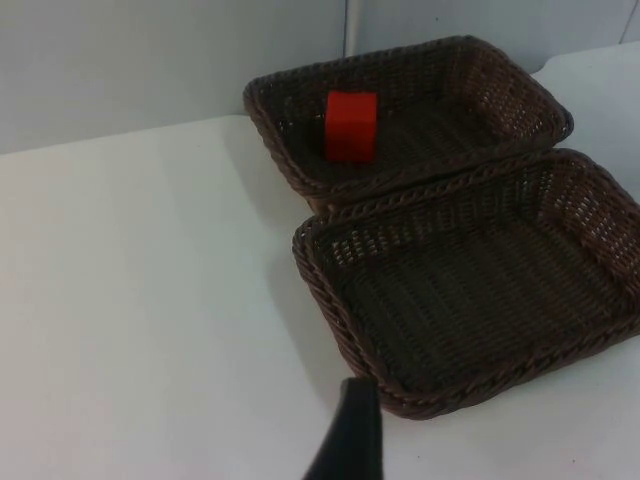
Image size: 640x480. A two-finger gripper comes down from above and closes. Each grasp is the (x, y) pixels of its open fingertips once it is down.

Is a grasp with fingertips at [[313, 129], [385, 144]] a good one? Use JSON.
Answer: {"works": true}

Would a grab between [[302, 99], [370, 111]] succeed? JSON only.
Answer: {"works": false, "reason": "finger_hits_object"}

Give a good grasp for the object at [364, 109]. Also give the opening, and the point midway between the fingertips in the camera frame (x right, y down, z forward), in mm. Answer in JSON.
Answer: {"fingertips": [[315, 130], [383, 132]], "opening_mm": 69, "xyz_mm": [26, -121, 621]}

